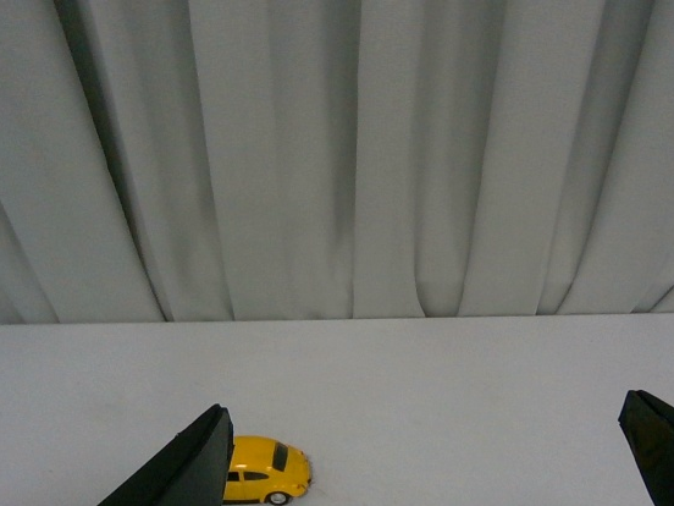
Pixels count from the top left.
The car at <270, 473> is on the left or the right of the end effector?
left
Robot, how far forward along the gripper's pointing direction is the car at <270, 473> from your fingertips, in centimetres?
17 centimetres
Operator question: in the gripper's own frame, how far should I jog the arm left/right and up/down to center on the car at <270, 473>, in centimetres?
8 centimetres left, then 22 centimetres down
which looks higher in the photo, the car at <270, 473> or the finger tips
the finger tips
